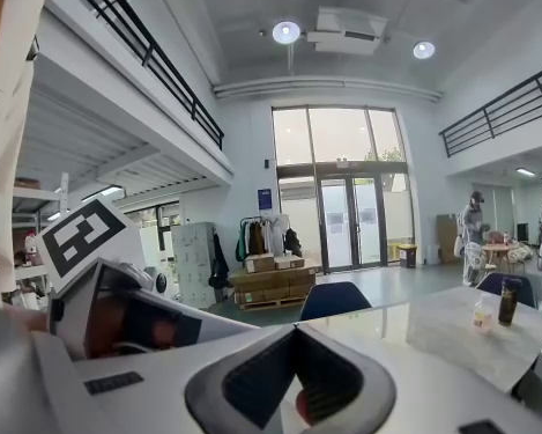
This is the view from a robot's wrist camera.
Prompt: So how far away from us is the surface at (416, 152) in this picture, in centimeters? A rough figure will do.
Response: 362cm

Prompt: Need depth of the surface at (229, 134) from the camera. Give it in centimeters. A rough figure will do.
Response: 421cm

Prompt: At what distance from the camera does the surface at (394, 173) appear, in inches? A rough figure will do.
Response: 156in

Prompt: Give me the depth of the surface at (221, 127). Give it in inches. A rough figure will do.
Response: 167in

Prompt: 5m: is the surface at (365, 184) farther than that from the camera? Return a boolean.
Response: false

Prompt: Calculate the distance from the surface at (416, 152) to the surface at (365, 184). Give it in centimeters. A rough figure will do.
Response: 173cm

